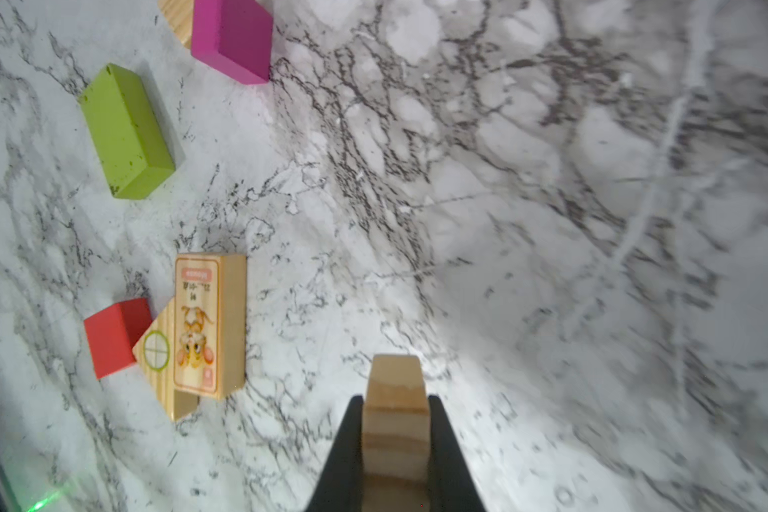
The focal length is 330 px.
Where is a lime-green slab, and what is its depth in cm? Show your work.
Pixel: (124, 134)
Endpoints: (93, 143), (157, 119)
Span in pixels = √((157 - 93)² + (143 - 119)²) = 68 px
Actual span ≈ 3.4 cm
Distance = focal length · actual span / span in pixels = 330 · 3.4 / 68 = 16.5 cm
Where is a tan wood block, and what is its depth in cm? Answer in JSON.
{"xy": [393, 377], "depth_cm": 8.3}
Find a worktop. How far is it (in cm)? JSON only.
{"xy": [554, 248], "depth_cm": 11.9}
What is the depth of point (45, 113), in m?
0.216
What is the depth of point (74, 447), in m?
0.203
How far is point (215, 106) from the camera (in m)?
0.170
